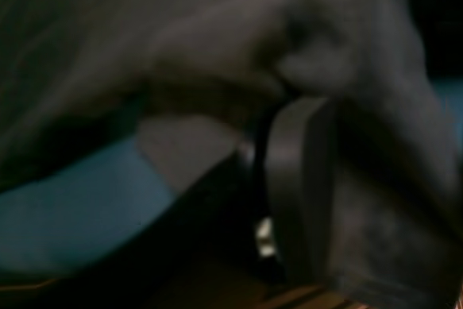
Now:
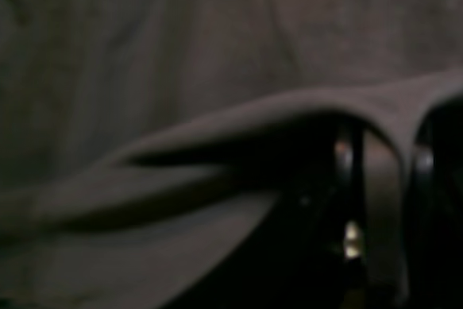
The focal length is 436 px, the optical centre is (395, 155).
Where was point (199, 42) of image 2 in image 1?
out of view
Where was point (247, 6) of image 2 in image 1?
out of view
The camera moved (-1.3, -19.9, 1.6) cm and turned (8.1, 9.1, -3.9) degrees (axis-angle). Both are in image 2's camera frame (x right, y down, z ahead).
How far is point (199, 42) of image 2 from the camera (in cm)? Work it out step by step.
Same point in image 1: out of view, so can't triangulate
Depth ~ 16.3 cm
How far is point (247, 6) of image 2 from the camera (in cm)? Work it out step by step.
Same point in image 1: out of view, so can't triangulate
Depth ~ 16.0 cm
